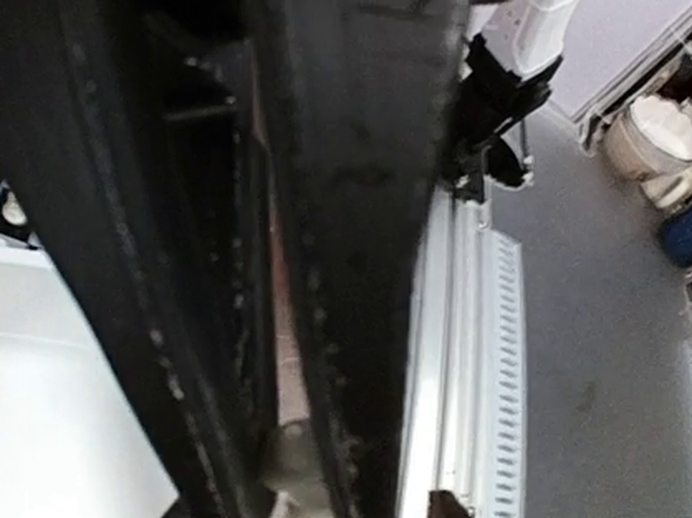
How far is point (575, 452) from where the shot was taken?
1.487 ft

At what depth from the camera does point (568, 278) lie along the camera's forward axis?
573mm

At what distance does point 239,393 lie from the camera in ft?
0.198

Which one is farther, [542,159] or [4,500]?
[542,159]

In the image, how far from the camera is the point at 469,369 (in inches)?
17.27

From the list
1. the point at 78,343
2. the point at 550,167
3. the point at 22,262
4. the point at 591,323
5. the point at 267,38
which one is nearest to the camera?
the point at 267,38

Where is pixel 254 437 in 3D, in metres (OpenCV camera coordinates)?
(-0.011, 0.021, 0.063)

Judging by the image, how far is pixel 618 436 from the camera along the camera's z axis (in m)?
0.494

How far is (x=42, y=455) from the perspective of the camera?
0.254m

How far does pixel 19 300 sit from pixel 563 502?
1.411 feet

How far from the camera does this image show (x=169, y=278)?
4.7 cm

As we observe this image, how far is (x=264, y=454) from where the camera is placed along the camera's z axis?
0.208ft

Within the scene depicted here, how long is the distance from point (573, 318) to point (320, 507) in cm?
53.7

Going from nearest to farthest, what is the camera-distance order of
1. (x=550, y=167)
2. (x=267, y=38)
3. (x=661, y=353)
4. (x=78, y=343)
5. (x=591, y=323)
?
(x=267, y=38) → (x=78, y=343) → (x=591, y=323) → (x=661, y=353) → (x=550, y=167)

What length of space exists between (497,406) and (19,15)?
1.470ft

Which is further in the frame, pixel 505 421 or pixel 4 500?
pixel 505 421

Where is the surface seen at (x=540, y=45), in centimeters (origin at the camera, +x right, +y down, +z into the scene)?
(16.0, -17.1, 41.1)

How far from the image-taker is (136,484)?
274 mm

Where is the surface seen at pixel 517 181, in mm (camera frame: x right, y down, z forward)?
(194, -86, 607)

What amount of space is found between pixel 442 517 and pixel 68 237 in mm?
71

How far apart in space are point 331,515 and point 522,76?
0.458 metres

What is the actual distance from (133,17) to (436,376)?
1.321 ft

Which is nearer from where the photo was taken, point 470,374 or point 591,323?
point 470,374
